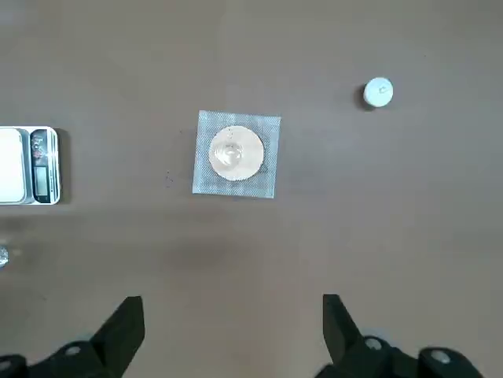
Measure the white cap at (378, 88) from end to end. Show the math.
True span ≈ 5.1 cm
Edges: (378, 77), (378, 106)
Apparent span = 106 − 77 = 29 px
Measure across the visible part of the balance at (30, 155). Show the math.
True span ≈ 14.7 cm
Edges: (30, 126), (30, 204)
Apparent span = 204 − 126 = 78 px
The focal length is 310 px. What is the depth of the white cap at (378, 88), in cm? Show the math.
Depth = focal length × true span ÷ apparent span = 310 × 5.1 ÷ 29 = 54.5 cm
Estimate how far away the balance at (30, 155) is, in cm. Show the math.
Depth = focal length × true span ÷ apparent span = 310 × 14.7 ÷ 78 = 58.4 cm
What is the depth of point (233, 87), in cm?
58.2
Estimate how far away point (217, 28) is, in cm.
57.4
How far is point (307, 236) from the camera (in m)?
0.60
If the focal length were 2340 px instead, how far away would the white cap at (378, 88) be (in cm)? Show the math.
Depth = focal length × true span ÷ apparent span = 2340 × 5.1 ÷ 29 = 411.5 cm
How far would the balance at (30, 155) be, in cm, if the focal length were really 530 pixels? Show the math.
Depth = focal length × true span ÷ apparent span = 530 × 14.7 ÷ 78 = 99.9 cm
